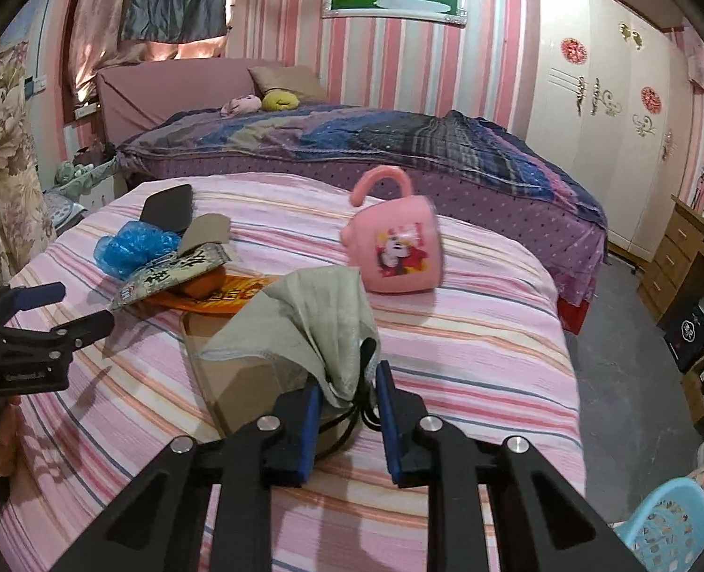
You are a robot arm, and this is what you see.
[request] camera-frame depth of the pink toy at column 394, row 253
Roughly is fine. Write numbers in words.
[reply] twenty centimetres
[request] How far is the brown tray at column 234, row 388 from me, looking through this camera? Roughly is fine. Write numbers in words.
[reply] sixteen centimetres
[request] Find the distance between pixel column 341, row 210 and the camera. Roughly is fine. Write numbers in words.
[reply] thirty-three centimetres
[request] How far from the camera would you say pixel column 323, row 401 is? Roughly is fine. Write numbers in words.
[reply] eleven centimetres
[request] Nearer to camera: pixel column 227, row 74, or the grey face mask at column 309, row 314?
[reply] the grey face mask at column 309, row 314
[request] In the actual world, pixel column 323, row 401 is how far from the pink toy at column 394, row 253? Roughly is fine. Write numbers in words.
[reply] twelve centimetres
